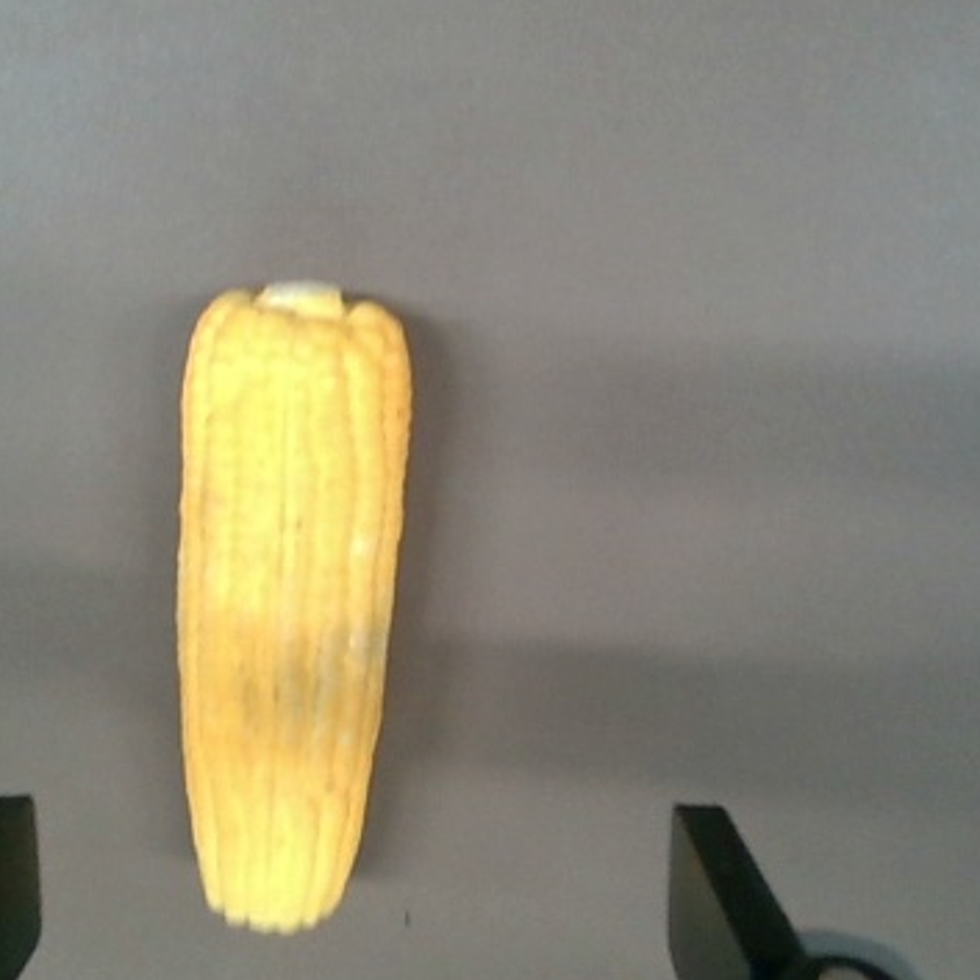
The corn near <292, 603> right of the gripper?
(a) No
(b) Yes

(a)

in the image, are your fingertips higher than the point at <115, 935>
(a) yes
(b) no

(a)

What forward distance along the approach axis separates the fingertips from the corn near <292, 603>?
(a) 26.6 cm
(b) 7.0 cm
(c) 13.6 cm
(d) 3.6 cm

(b)

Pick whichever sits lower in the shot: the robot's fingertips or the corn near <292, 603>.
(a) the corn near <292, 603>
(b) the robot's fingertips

(b)

